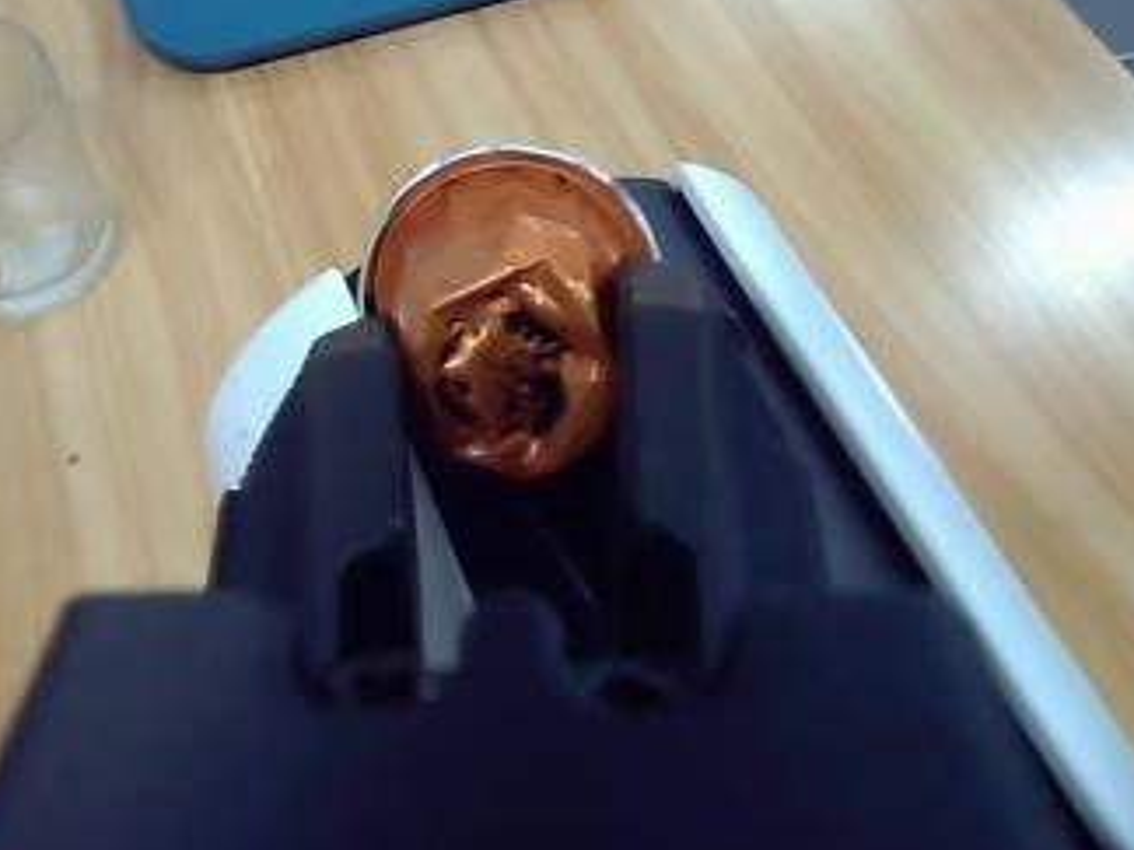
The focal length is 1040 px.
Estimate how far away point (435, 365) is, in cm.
11.3
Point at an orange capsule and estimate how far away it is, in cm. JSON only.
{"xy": [502, 337], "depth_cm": 11.3}
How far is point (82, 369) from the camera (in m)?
0.371
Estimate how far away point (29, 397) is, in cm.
36.5
